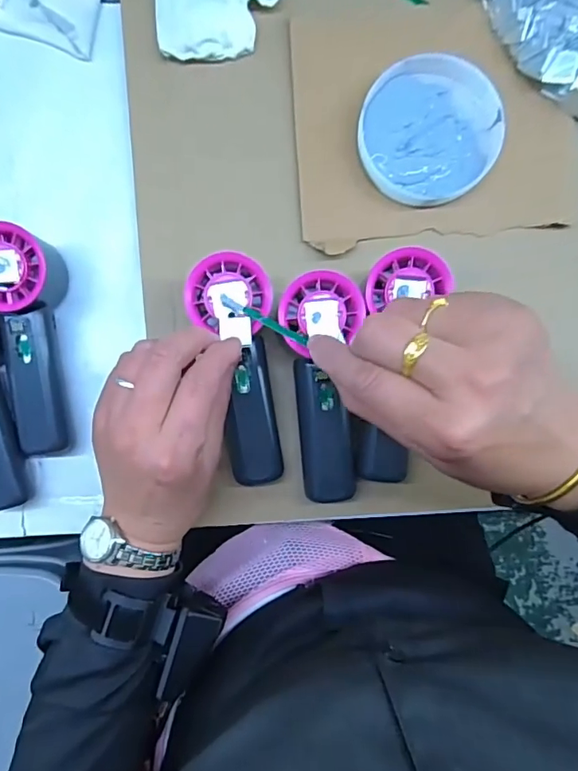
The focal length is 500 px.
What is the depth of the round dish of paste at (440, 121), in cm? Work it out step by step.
Edges: (431, 53), (431, 207)
True size ≈ 11.2 cm
Apparent size = 207 − 53 = 154 px
Distance = focal length × true size ÷ apparent size = 500 × 11.2 ÷ 154 = 36.4 cm
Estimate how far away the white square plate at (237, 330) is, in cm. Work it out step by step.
Edges: (219, 330), (252, 330)
True size ≈ 2.2 cm
Apparent size = 252 − 219 = 33 px
Distance = focal length × true size ÷ apparent size = 500 × 2.2 ÷ 33 = 33.3 cm
